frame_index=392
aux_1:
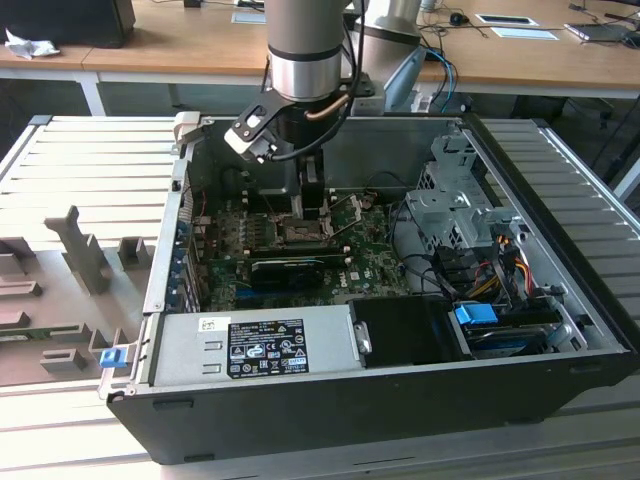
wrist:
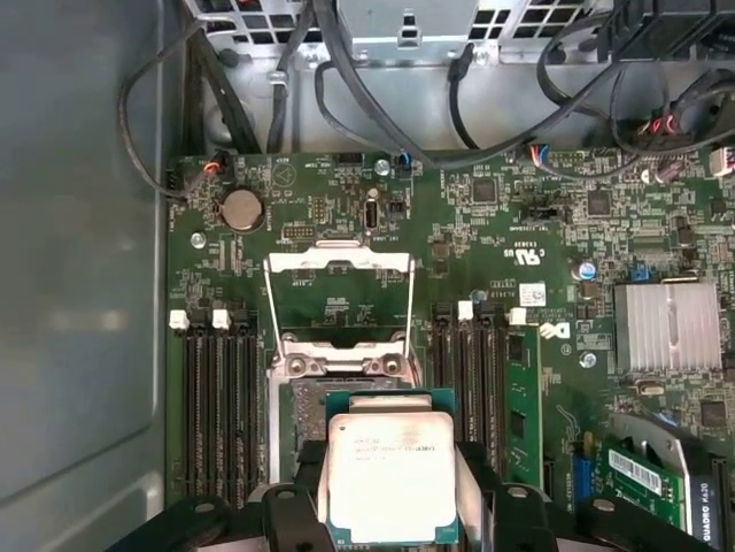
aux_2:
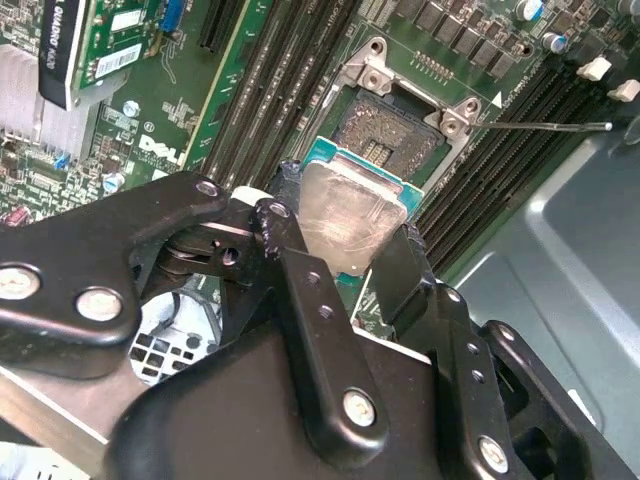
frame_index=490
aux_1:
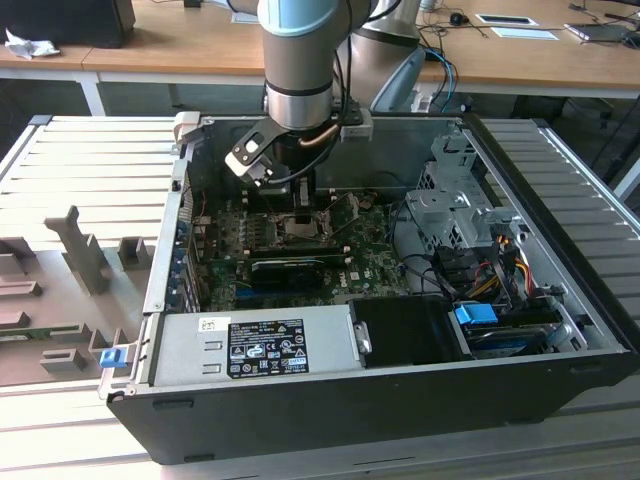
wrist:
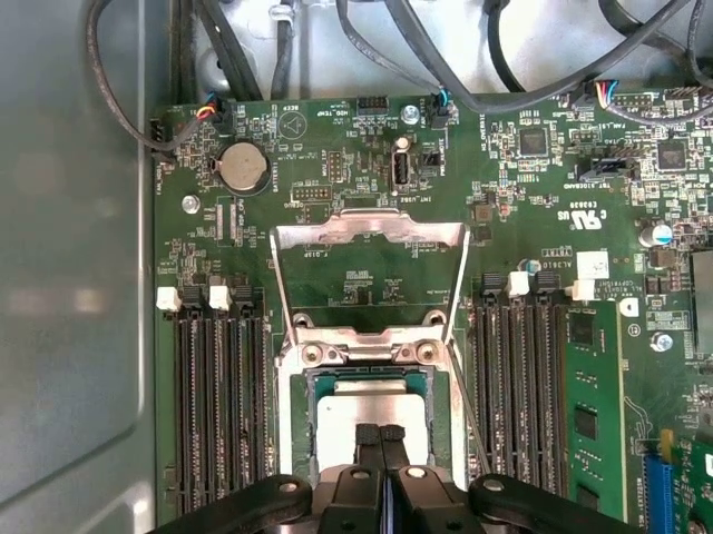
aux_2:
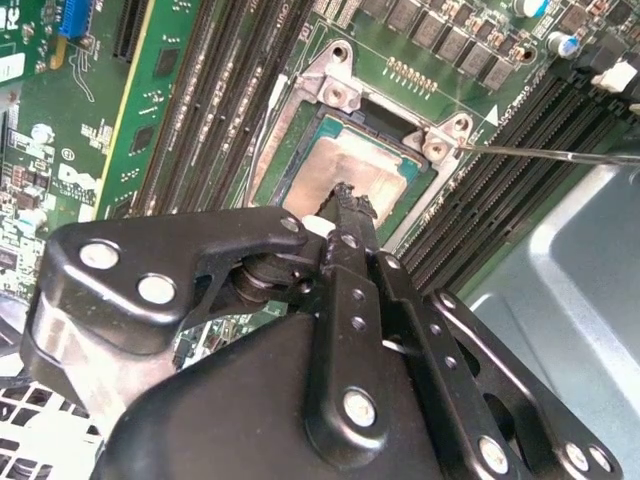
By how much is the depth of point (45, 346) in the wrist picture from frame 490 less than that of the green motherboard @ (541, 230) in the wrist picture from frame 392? 0.103 m
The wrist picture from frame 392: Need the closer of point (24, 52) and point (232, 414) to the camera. Point (24, 52)
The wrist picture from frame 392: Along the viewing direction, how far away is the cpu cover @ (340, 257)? 0.227 m
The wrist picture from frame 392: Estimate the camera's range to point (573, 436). 0.223 m
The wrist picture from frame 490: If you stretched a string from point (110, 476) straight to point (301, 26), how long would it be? 0.204 m
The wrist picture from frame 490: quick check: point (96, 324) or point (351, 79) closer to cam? Point (96, 324)
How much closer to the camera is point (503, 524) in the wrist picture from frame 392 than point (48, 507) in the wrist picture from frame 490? 0.029 m
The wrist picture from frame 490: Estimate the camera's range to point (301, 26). 0.206 m
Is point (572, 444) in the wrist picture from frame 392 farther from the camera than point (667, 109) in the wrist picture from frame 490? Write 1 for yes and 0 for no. 1
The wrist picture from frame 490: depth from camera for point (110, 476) 0.155 m
